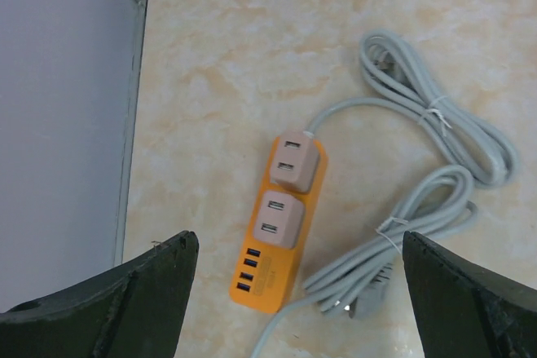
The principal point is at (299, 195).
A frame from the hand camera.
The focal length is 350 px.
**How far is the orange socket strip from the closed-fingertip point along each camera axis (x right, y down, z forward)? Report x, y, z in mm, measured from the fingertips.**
(-27, 39, 157)

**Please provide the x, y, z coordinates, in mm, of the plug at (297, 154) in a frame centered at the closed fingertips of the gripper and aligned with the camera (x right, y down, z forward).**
(-2, -51, 123)

